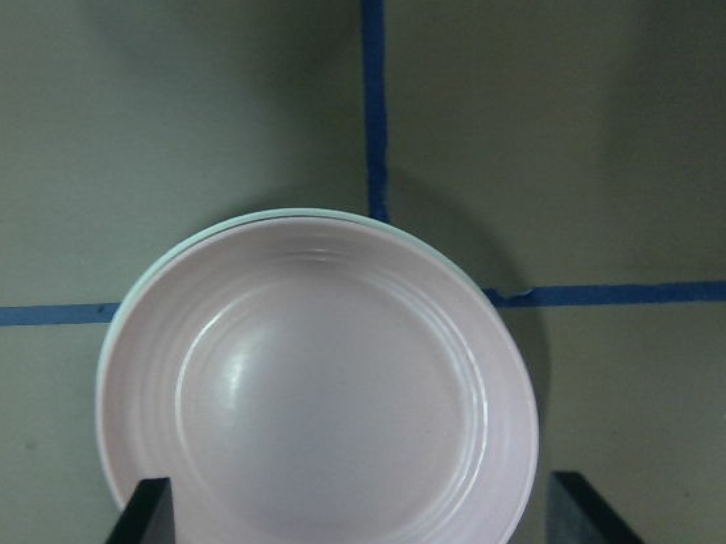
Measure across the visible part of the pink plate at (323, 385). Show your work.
True size ≈ 20.6 cm
Opposite edges: (98, 396), (532, 396)
Apparent size = 532 - 98 = 434 px
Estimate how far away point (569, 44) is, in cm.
28.4
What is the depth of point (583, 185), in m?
0.299
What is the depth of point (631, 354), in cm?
31.8
